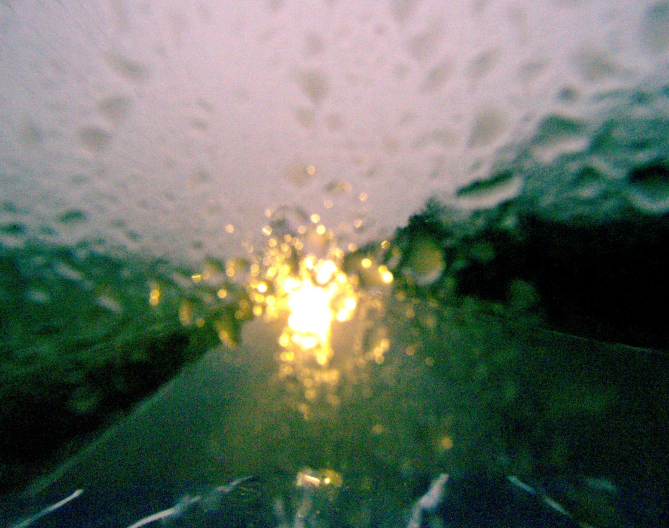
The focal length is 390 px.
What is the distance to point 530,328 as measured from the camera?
1087cm

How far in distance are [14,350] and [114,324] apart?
7633mm

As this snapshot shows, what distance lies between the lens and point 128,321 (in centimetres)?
2394

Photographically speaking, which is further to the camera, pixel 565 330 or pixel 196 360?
pixel 565 330

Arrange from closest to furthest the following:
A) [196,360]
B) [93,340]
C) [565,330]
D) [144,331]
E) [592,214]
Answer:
1. [196,360]
2. [565,330]
3. [592,214]
4. [93,340]
5. [144,331]

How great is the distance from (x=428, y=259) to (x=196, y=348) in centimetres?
2890

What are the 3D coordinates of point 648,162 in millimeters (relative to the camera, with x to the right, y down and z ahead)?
(11675, -3734, 15425)

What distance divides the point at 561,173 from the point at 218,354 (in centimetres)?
1654

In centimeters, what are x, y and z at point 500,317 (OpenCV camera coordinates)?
(543, 179, 1309)

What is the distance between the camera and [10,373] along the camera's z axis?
11.4 metres

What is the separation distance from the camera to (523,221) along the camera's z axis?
19483mm

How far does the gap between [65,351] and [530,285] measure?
65.1 feet

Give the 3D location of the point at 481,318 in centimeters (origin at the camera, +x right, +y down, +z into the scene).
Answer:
(489, 183, 1323)

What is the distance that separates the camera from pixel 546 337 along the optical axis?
31.2 ft

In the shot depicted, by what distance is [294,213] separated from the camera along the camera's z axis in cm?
6683

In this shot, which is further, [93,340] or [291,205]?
[291,205]

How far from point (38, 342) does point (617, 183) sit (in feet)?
84.9

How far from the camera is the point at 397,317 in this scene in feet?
46.4

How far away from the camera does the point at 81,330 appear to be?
21119 millimetres

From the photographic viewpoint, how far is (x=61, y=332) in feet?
67.6

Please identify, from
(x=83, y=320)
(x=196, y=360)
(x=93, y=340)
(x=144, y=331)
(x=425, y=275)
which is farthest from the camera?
(x=425, y=275)

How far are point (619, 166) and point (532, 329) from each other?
44.9ft

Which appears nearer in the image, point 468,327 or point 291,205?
point 468,327
